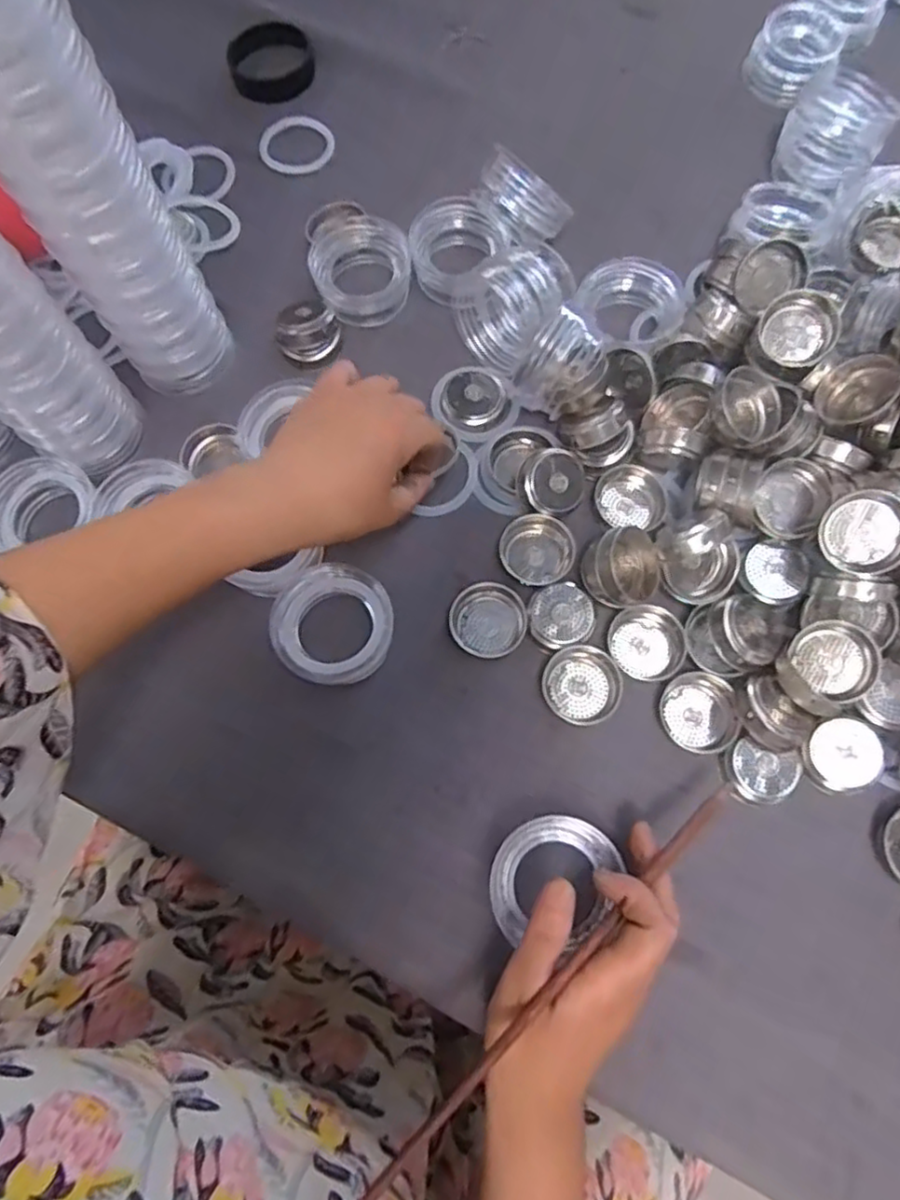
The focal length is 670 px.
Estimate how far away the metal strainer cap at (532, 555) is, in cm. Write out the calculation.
Edge pixels: (498, 550), (576, 550)
True size ~ 4.9 cm
Apparent size = 576 - 498 = 78 px
Depth = focal length * true size / apparent size = 670 * 4.9 / 78 = 42.1 cm
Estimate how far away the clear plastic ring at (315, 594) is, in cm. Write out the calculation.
Edge pixels: (268, 625), (393, 625)
True size ~ 7.3 cm
Apparent size = 393 - 268 = 125 px
Depth = focal length * true size / apparent size = 670 * 7.3 / 125 = 39.1 cm
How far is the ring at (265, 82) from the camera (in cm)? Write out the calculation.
Edge pixels: (226, 62), (315, 62)
True size ~ 7.2 cm
Apparent size = 315 - 226 = 89 px
Depth = focal length * true size / apparent size = 670 * 7.2 / 89 = 54.2 cm
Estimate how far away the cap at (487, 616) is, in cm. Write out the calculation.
Edge pixels: (447, 621), (527, 621)
True size ~ 4.8 cm
Apparent size = 527 - 447 = 80 px
Depth = focal length * true size / apparent size = 670 * 4.8 / 80 = 40.2 cm
